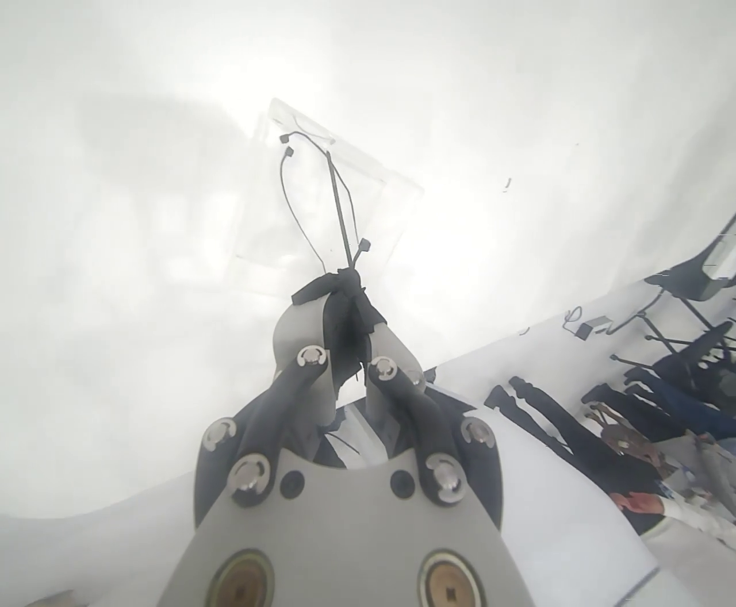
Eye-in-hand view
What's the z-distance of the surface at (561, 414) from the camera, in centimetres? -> About 182.5 cm.
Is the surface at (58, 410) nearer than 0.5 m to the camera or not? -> Yes
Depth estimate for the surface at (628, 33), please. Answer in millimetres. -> It's 198 mm away.
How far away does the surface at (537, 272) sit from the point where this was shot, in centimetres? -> Estimated at 31.2 cm.
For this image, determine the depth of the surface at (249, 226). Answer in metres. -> About 0.171 m.
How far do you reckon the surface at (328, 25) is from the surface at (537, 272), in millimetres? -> 316 mm
